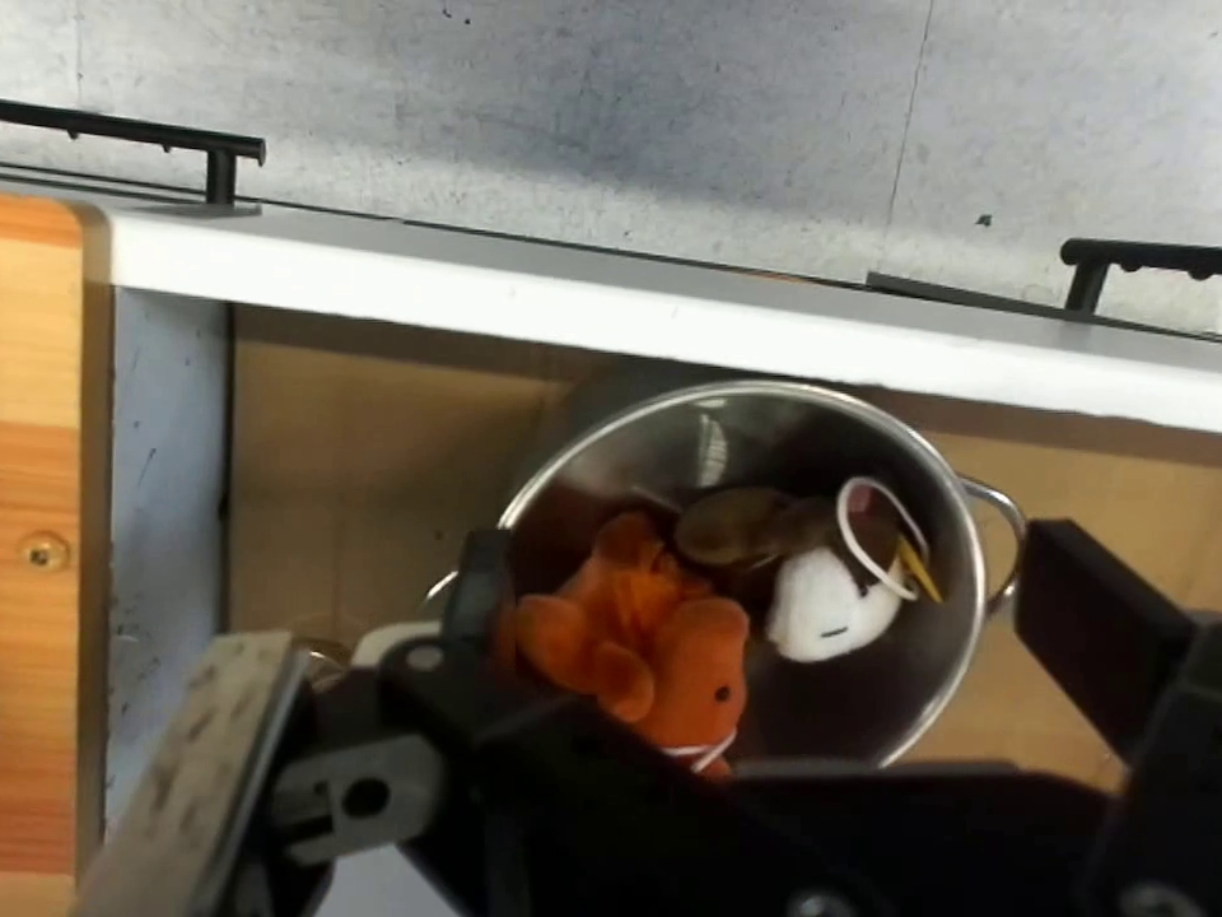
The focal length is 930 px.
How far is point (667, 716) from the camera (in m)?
0.234
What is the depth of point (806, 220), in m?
0.735
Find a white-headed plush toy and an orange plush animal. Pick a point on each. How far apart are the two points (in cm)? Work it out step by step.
White-headed plush toy: pixel (831, 606), depth ~ 23.7 cm
Orange plush animal: pixel (632, 625), depth ~ 23.8 cm
Offset in the image plane ~ 5.1 cm
Depth offset = 23.8 - 23.7 = 0.1 cm
Total distance = sqrt(offset in the image plane**2 + depth offset**2) = sqrt(5.1**2 + 0.1**2) = 5.1 cm
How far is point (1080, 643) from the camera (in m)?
0.135
